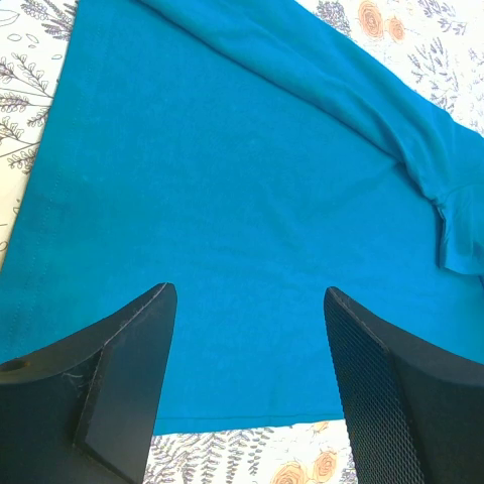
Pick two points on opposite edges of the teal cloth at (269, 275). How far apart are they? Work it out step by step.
Physical span ≈ 33.4 cm
Edge pixels: (225, 429), (340, 35)
Apparent span = √((340 - 225)² + (429 - 35)²) = 410 px
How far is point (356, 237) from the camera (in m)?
0.36
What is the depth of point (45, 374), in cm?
6.6
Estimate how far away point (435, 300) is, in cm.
42.8
